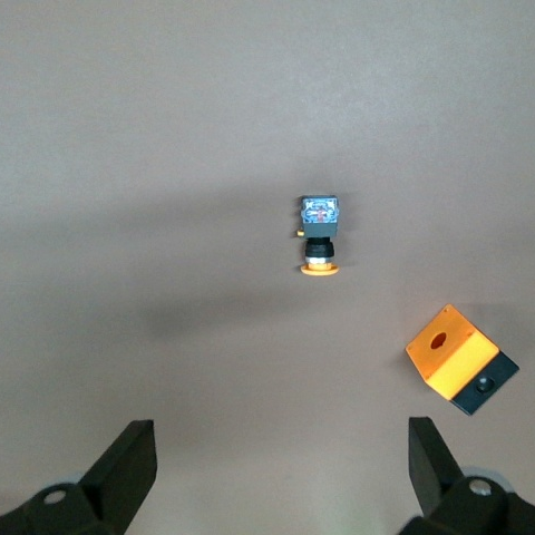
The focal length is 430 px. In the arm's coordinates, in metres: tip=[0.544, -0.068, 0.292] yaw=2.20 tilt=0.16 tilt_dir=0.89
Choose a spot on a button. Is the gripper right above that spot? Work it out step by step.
Button: at (319, 236)
Spot straight below the gripper: (285, 252)
Error right in the picture ≈ 0.034 m
Error up in the picture ≈ 0.020 m
Picture right, in the arm's axes = (cos(yaw), sin(yaw)) = (cos(2.20), sin(2.20)) = (-0.589, 0.808)
Picture up, in the arm's axes = (-sin(yaw), cos(yaw)) = (-0.808, -0.589)
Move = error right × picture right + error up × picture up = 0.034 × (-0.589, 0.808) + 0.020 × (-0.808, -0.589) = (-0.036, 0.016) m
New position = tip + move = (0.544, -0.068) + (-0.036, 0.016) = (0.508, -0.052) m
Length of the move = √((-0.036)² + 0.016²) = 0.039 m
Lined up (within 0.02 m)? 0.039 ≥ 0.02, so no
